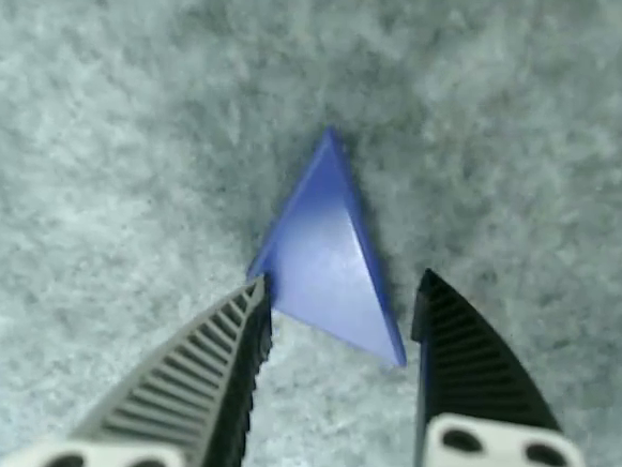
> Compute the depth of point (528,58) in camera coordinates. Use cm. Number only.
11.5
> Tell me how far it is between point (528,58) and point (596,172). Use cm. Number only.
3.8
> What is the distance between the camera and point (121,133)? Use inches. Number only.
4.8
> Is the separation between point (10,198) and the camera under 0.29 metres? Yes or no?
Yes.
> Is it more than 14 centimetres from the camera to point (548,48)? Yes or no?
No.
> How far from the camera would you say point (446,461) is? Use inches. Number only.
2.8
